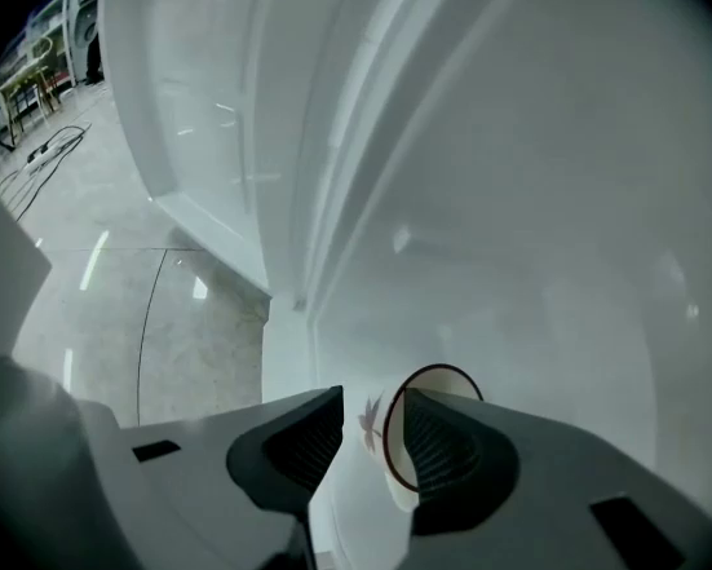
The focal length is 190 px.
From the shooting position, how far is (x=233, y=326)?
0.768 ft

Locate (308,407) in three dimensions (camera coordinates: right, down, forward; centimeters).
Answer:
(-2.0, 4.9, 6.9)

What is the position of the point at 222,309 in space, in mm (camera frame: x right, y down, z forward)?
(-181, 32, 239)

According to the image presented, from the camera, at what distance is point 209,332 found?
0.222 meters

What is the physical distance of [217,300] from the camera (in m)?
0.241

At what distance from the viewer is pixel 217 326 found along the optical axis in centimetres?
22.8

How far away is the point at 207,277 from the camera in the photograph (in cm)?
24.6

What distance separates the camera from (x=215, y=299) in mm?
240

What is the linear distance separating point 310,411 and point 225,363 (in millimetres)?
212

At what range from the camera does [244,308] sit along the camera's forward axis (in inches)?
9.75

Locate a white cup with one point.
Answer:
[434,379]

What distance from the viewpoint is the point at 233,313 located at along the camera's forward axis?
0.789 feet

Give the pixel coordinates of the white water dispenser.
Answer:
[536, 219]
